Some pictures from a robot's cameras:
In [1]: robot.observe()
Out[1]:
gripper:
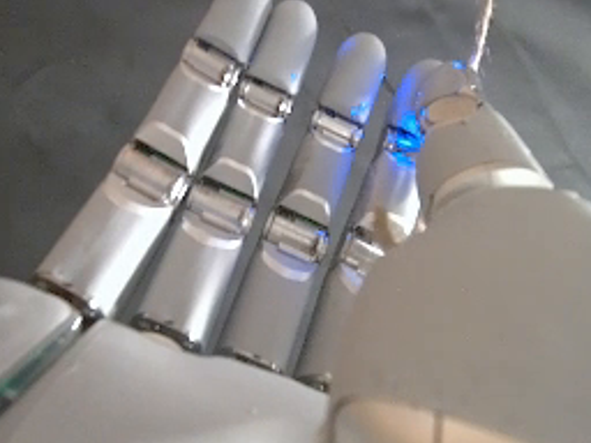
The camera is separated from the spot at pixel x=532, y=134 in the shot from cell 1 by 66.0 cm.
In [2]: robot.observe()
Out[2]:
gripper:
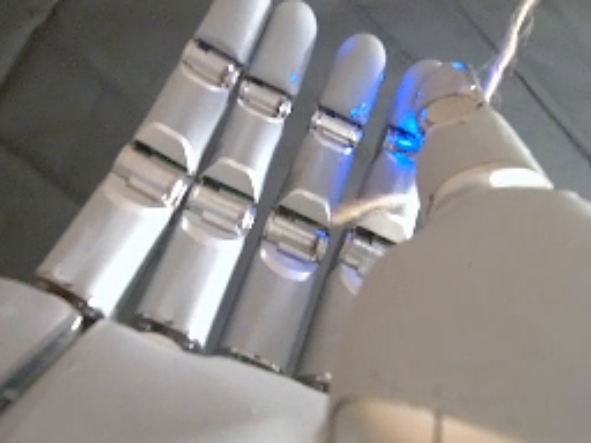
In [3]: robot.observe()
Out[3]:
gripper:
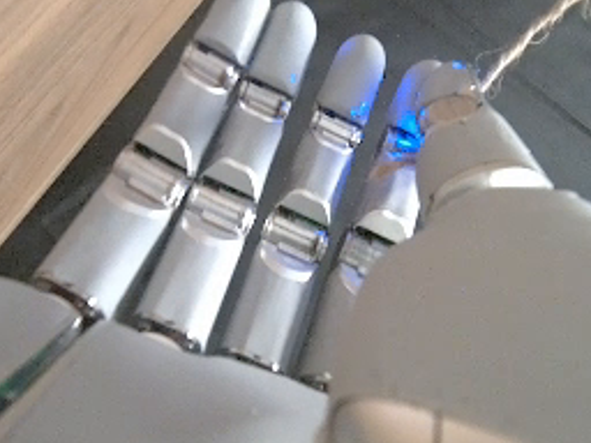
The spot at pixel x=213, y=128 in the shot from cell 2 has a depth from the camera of 11.7 cm.
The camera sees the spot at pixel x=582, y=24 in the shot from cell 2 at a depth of 61.4 cm.
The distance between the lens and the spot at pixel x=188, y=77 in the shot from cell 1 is 11.8 cm.
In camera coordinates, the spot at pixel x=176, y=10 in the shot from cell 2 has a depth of 44.9 cm.
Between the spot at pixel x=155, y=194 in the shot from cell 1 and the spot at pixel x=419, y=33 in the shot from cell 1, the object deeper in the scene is the spot at pixel x=419, y=33 in the shot from cell 1.
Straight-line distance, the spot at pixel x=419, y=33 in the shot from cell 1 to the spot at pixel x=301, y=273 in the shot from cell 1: 52.9 cm.
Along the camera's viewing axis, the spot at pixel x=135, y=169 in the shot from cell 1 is 10.5 cm out.
